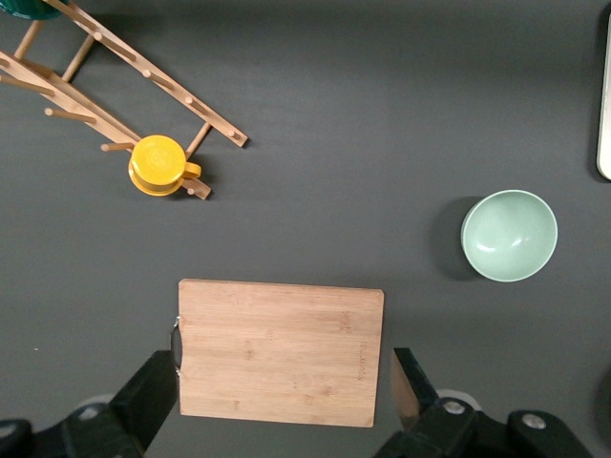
the camera and the cutting board located at (281, 350) more than 40 centimeters apart?
Answer: yes
the camera and the point at (565, 317) more than 30 centimeters apart?
Answer: yes
the camera and the point at (248, 73) more than 85 centimeters apart?
Answer: no
the camera and the point at (476, 424) more than 5 centimeters apart?
Answer: yes
the camera and the point at (43, 354) more than 40 centimeters apart?
Answer: yes
the camera and the point at (367, 339) more than 100 centimeters apart?
Answer: no
